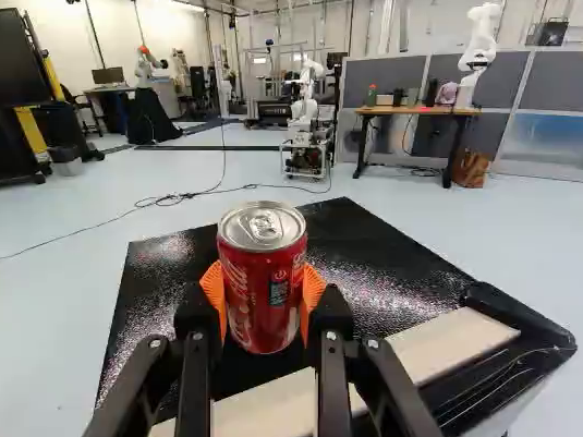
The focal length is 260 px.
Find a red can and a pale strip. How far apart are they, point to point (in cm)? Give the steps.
Red can: pixel (262, 280), depth ≈ 16.3 cm
Pale strip: pixel (272, 421), depth ≈ 22.8 cm
Offset in the image plane ≈ 13.6 cm
Depth offset = 22.8 - 16.3 = 6.5 cm
Straight-line distance = sqrt(offset in the image plane^2 + depth offset^2) = sqrt(13.6^2 + 6.5^2) = 15.1 cm
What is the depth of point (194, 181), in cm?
312.2
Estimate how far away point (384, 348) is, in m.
0.12
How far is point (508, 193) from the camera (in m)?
2.47
